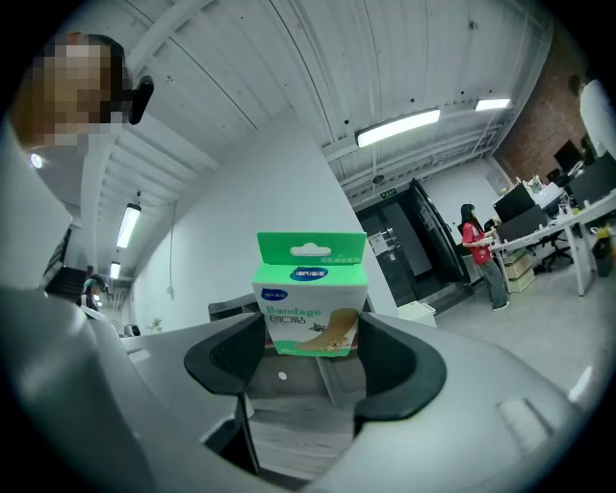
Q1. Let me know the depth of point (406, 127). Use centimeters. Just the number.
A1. 114.8

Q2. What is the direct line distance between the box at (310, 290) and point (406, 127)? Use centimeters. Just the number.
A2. 196.1

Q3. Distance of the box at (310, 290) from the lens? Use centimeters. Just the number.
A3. 7.7

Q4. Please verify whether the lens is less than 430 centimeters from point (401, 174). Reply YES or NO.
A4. YES

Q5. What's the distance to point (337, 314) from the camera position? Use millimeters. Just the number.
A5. 85

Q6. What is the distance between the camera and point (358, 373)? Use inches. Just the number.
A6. 19.3

